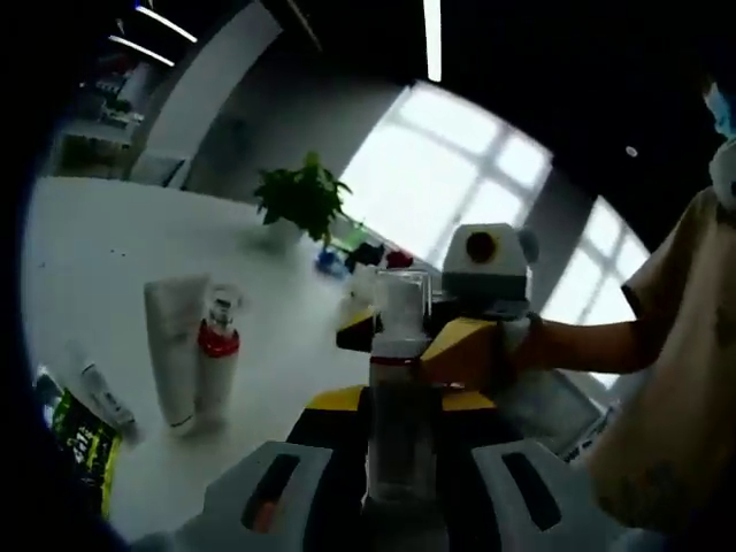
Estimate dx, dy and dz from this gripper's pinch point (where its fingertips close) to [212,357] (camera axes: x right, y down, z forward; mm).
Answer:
(-148, 12, 32)

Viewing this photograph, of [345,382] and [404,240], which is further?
[404,240]

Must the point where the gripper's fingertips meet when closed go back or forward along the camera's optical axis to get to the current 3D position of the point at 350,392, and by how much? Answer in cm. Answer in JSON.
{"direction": "back", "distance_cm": 2.5}

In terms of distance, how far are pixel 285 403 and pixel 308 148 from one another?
2.579 metres

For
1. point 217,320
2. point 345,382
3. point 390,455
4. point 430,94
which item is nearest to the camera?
point 390,455

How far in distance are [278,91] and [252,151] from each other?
2.824 feet

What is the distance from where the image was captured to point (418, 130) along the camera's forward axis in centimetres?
210.6

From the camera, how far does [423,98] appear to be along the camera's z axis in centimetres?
204.6

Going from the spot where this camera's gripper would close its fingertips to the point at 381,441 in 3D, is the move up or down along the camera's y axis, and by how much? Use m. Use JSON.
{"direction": "down", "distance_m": 0.023}

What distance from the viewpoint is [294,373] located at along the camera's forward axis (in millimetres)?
363

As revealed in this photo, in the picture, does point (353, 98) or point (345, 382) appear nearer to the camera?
point (345, 382)

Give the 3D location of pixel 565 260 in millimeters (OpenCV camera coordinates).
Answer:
(1704, -220, 1954)

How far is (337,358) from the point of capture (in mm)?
476

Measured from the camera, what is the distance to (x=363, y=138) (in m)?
2.156

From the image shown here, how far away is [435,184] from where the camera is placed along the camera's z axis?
215.7 cm

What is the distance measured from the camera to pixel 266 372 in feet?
1.064

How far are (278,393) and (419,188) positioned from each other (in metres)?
2.201

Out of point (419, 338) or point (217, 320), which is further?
point (217, 320)

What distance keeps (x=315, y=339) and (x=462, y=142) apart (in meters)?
2.345

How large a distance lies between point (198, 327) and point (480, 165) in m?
2.469

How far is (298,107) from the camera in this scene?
2.098 meters

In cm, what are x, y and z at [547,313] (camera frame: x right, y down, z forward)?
(153.5, 30.0, 203.7)

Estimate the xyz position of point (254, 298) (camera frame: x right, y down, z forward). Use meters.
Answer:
(-0.308, 0.035, 0.485)

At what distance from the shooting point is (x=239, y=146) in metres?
2.155

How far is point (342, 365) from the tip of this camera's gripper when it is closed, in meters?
0.372

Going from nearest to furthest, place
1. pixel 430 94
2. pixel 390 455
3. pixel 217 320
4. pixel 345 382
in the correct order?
pixel 390 455
pixel 217 320
pixel 345 382
pixel 430 94

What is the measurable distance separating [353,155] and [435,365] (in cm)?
250.6
